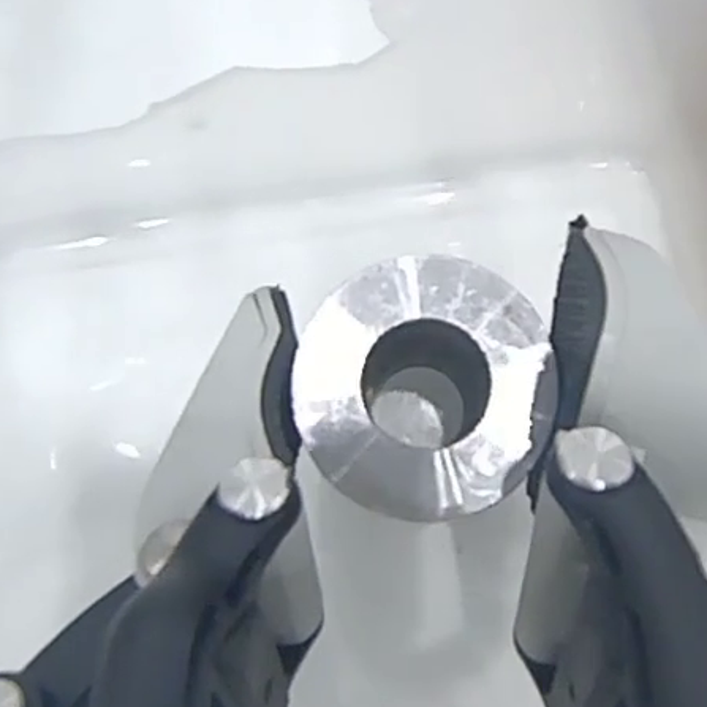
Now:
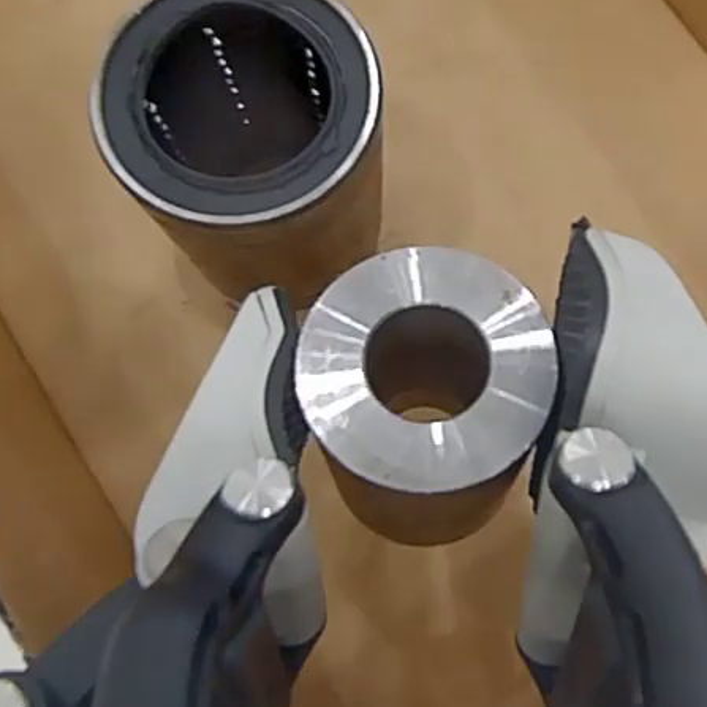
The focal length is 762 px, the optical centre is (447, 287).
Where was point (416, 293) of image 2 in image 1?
moved
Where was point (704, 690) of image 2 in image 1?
on the gripper
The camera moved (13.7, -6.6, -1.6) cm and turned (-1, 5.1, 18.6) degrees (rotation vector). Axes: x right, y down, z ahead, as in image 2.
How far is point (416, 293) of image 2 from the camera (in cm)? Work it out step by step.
Match in image 1: it moved, so can't triangulate
Depth by eye ≈ 11.2 cm
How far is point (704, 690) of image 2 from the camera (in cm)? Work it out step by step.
Match in image 1: it moves with the camera, so can't triangulate
Depth by eye ≈ 6.5 cm
